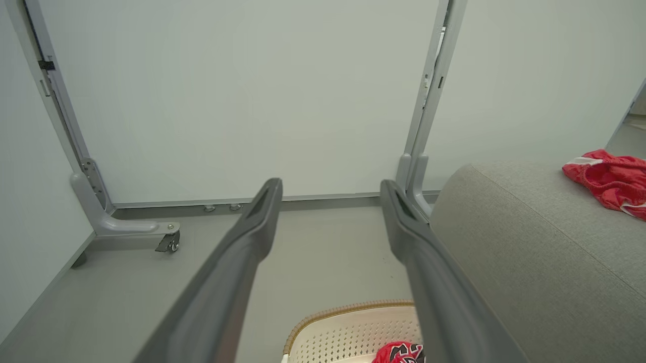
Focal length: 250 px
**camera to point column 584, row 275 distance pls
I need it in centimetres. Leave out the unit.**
34.9

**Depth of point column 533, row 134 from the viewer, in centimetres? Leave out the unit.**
92.7

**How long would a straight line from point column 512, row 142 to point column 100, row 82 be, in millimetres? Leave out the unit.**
1321

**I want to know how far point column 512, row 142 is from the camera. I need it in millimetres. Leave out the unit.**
926

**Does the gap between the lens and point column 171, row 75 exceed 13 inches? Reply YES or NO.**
YES

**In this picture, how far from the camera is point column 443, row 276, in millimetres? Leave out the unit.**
64

